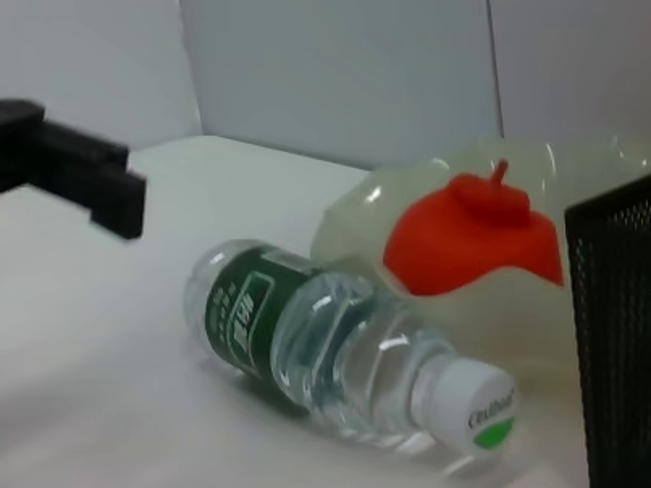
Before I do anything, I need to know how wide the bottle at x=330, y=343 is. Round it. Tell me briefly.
0.06 m wide.
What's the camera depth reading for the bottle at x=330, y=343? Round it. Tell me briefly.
Somewhere near 0.39 m.
